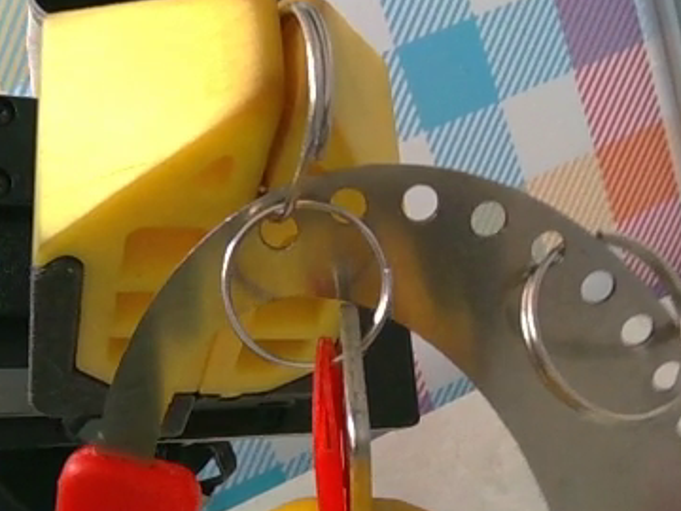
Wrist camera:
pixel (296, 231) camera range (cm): 9
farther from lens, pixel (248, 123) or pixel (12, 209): pixel (12, 209)
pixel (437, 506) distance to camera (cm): 60
